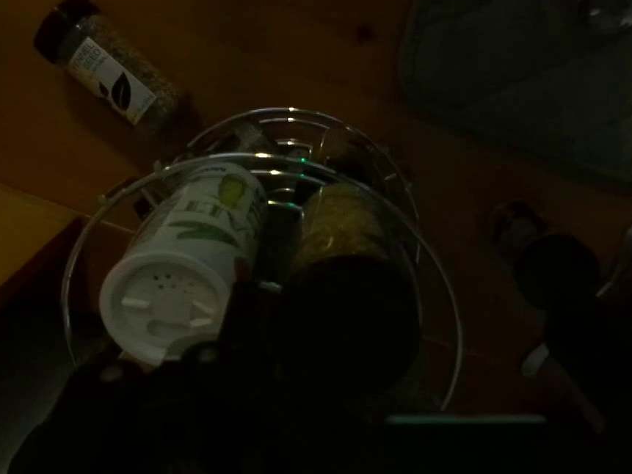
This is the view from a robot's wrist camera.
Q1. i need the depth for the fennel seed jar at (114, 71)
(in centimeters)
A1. 32.3 cm

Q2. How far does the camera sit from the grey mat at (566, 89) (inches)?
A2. 13.8 in

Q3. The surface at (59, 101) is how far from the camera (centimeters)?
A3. 37.5 cm

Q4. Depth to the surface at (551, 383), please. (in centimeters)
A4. 45.3 cm

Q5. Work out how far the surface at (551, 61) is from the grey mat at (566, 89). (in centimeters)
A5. 2.2 cm

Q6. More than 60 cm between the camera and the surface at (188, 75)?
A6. No

